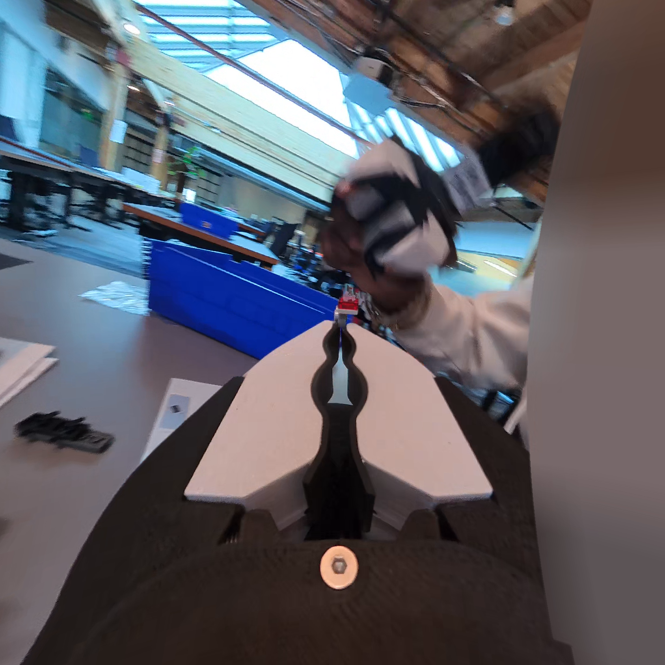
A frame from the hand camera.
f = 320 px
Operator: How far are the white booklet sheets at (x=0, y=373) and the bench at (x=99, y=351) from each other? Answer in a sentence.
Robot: The real-world distance between the white booklet sheets at (x=0, y=373) and the bench at (x=99, y=351) is approximately 8.7 cm.
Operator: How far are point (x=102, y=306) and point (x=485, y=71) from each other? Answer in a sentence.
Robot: The real-world distance between point (x=102, y=306) and point (x=485, y=71) is approximately 491.6 cm.
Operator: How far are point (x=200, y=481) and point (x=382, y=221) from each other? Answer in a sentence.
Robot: The real-world distance between point (x=200, y=481) and point (x=382, y=221) is approximately 21.1 cm.
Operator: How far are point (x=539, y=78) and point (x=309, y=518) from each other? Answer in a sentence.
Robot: The real-world distance between point (x=539, y=78) and point (x=309, y=518) is approximately 496.5 cm.
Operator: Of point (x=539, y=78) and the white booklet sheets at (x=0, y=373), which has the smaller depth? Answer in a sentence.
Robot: Between point (x=539, y=78) and the white booklet sheets at (x=0, y=373), the one closer to the camera is the white booklet sheets at (x=0, y=373).
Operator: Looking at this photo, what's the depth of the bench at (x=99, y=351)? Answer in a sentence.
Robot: From the viewpoint of this photo, the bench at (x=99, y=351) is 33.2 cm away.
